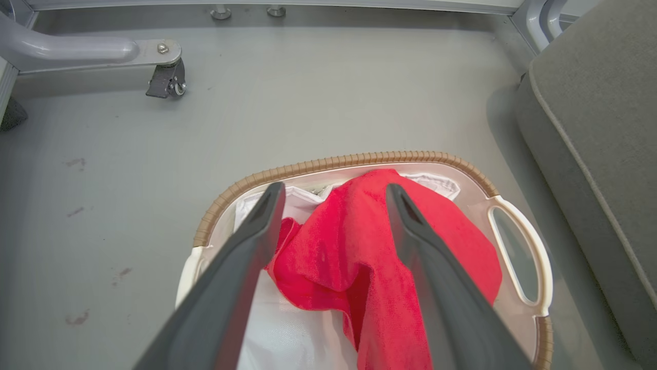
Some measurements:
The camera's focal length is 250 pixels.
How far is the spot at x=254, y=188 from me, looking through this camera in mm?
Close to 226 millimeters.
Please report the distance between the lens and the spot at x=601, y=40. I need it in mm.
Depth: 303 millimeters.
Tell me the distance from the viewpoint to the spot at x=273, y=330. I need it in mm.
239 millimeters, roughly.
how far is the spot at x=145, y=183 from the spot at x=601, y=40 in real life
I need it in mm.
roughly 647 millimeters
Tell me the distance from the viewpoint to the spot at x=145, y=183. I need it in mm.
Around 351 millimeters.
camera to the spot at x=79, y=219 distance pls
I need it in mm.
That's 319 millimeters.
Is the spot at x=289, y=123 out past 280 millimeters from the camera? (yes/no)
yes
